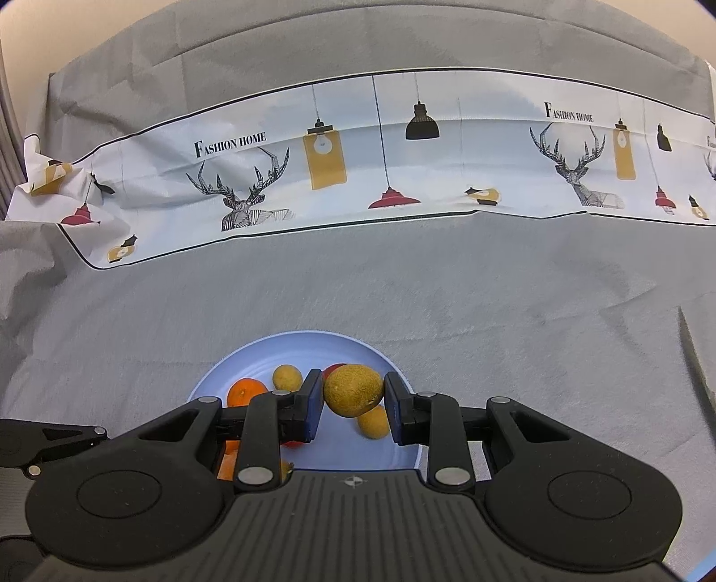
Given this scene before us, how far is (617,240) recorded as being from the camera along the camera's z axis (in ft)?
1.287

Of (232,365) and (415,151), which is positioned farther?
(415,151)

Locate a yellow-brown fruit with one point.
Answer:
[353,389]

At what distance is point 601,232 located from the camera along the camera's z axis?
0.411 m

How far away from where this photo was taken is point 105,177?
47.0 cm

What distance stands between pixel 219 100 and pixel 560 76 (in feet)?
2.025

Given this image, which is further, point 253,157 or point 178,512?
point 253,157

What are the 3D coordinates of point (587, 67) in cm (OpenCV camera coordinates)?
(45.6, -45.9, 41.4)

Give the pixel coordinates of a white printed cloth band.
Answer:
(402,156)

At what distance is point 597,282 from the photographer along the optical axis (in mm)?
338

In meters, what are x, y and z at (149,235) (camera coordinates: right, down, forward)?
(-0.381, -0.122, 0.529)

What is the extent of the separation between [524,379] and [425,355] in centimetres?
9.6

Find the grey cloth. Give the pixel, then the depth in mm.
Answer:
(402, 286), 372 mm

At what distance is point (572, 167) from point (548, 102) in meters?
0.136

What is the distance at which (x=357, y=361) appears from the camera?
29.3 centimetres

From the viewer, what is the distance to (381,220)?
0.466m

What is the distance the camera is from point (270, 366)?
0.302m

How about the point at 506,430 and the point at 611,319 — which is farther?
the point at 611,319

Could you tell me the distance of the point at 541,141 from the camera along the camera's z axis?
494 millimetres

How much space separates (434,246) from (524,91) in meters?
0.359
